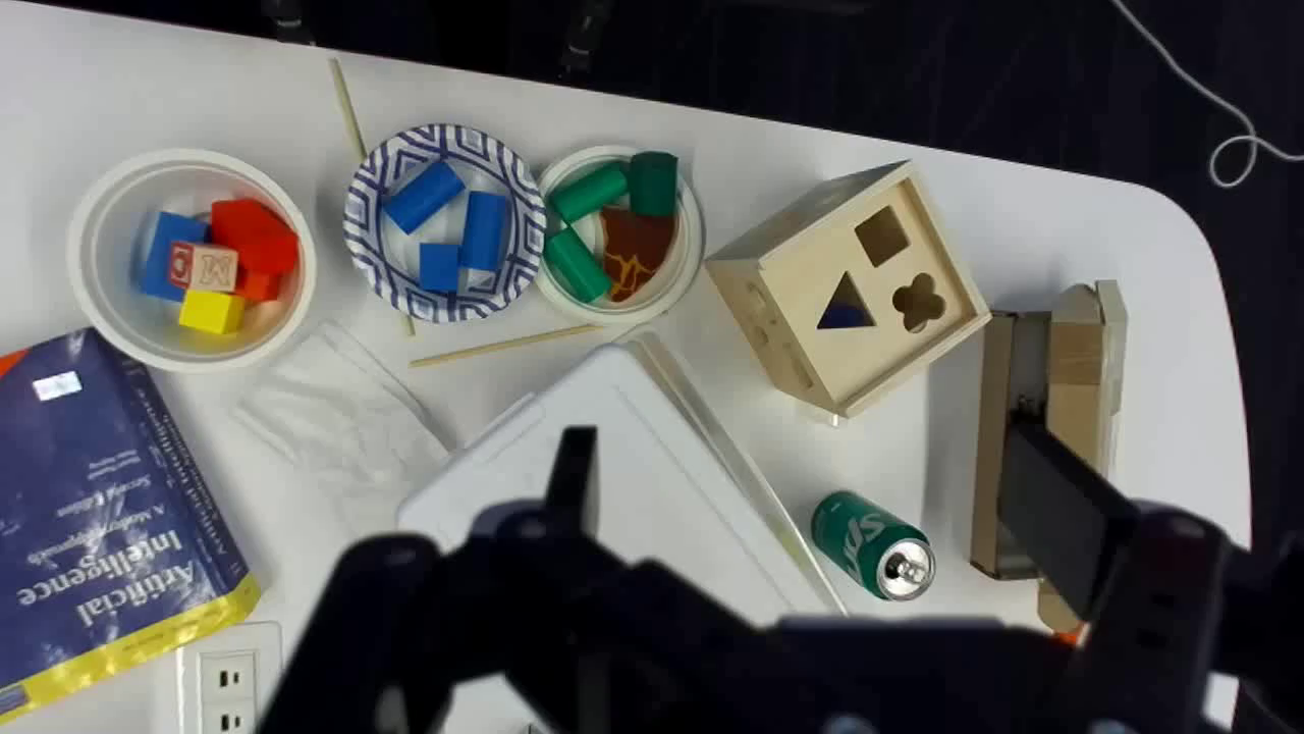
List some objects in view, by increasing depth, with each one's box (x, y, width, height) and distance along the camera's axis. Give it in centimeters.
- wooden letter block: [168, 242, 70, 50]; 52.0 cm
- white plastic bowl: [67, 149, 250, 224]; 52.4 cm
- blue block: [139, 212, 69, 91]; 53.3 cm
- red block: [211, 199, 87, 75]; 54.2 cm
- yellow block: [179, 291, 67, 43]; 54.2 cm
- blue textbook: [0, 329, 260, 395]; 54.9 cm
- red block: [233, 268, 48, 34]; 55.3 cm
- white plastic box: [398, 333, 442, 398]; 55.5 cm
- wooden shape sorter box: [707, 161, 283, 256]; 56.7 cm
- blue block: [382, 160, 83, 73]; 58.6 cm
- blue patterned paper bowl: [343, 123, 204, 200]; 59.8 cm
- blue block: [419, 243, 40, 50]; 59.9 cm
- blue block: [460, 192, 48, 80]; 60.1 cm
- green soda can: [811, 490, 124, 110]; 61.0 cm
- green cylinder block: [628, 152, 49, 65]; 61.3 cm
- green cylinder block: [544, 227, 68, 76]; 61.4 cm
- green cylinder block: [548, 162, 81, 61]; 61.4 cm
- white plastic bowl: [535, 145, 169, 180]; 65.0 cm

